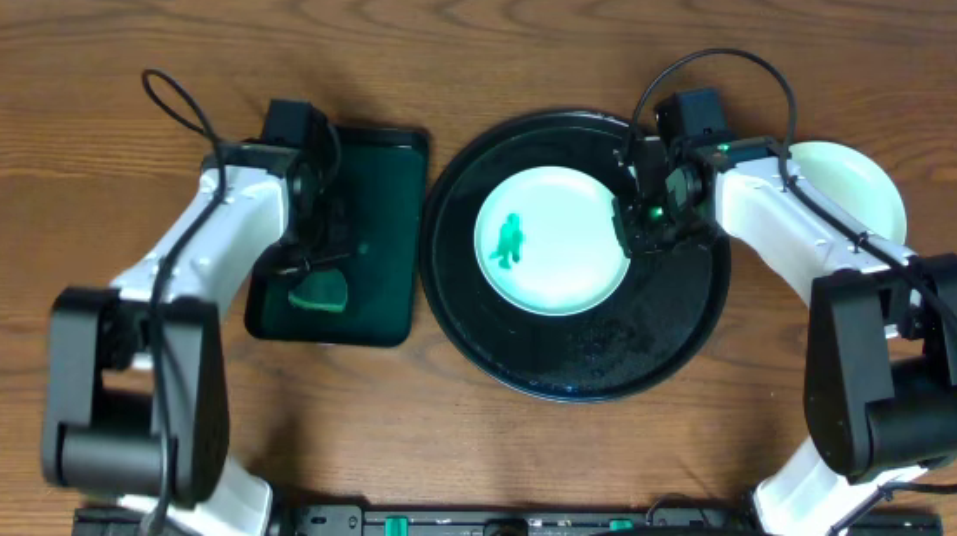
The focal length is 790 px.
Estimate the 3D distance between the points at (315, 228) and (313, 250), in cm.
3.8
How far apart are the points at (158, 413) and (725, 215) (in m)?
0.45
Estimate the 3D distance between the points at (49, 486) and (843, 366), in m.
0.47
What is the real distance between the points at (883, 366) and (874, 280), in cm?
5.5
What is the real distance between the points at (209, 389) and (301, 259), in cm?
33.3
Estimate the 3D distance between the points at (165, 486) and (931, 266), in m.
0.47
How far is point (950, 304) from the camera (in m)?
0.47
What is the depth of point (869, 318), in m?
0.47
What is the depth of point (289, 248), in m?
0.76
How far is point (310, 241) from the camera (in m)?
0.77
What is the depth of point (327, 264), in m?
0.82
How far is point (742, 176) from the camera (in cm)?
62.7
